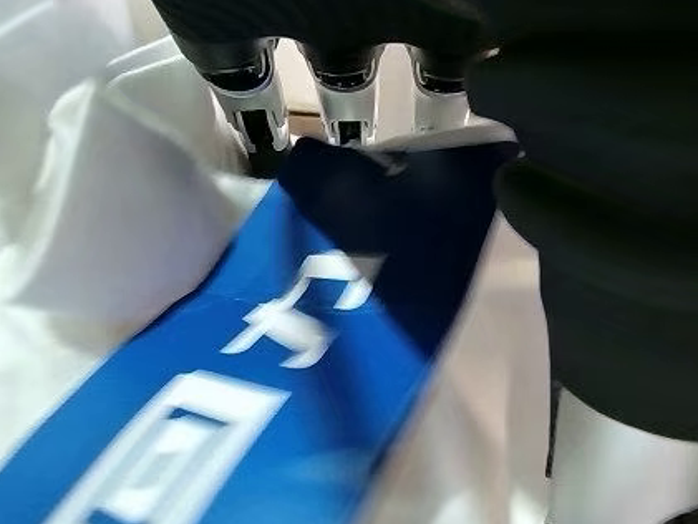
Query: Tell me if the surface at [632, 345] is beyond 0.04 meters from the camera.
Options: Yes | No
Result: Yes
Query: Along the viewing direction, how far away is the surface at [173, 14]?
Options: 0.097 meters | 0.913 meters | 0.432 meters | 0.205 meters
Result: 0.097 meters
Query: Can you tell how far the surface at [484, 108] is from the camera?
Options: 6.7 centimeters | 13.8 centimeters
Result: 6.7 centimeters
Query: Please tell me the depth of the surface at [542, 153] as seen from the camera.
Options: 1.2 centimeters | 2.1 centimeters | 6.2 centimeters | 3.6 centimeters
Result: 6.2 centimeters
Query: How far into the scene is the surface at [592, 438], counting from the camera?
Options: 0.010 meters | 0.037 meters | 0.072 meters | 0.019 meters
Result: 0.072 meters
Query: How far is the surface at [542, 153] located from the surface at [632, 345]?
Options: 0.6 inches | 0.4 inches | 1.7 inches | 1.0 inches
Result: 1.0 inches
